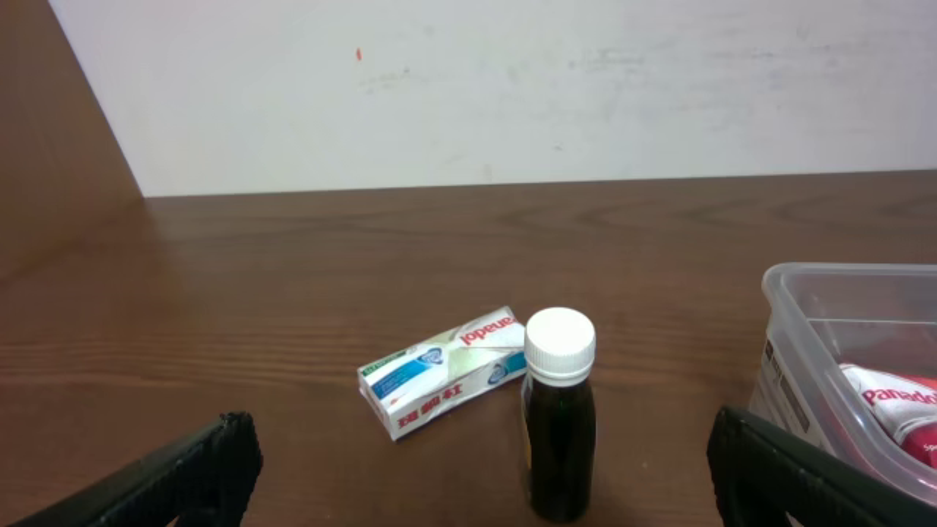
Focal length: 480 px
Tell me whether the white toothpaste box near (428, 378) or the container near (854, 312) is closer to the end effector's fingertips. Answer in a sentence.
The white toothpaste box is closer.
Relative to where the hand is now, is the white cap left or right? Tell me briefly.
Confirmed: right.
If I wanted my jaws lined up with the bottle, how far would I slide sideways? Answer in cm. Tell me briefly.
Close to 3.7 centimetres right.
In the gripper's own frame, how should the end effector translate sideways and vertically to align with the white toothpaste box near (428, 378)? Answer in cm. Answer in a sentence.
It's 2.6 centimetres left and 11.7 centimetres down.
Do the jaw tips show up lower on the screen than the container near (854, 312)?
Yes.
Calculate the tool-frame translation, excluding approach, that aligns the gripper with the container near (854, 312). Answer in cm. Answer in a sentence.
Go 20.3 centimetres right and 6.1 centimetres down.
